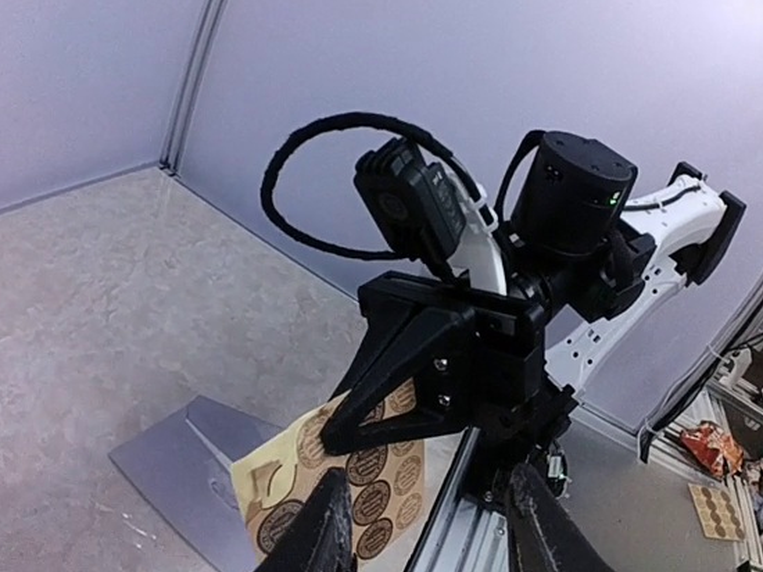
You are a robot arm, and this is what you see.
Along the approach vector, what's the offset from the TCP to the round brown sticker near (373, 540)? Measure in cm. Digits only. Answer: 7.0
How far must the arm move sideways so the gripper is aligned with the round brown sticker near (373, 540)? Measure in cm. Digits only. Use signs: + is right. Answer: -2.7
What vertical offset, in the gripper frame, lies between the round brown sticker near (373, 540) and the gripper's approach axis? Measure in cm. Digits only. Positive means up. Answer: -15.1
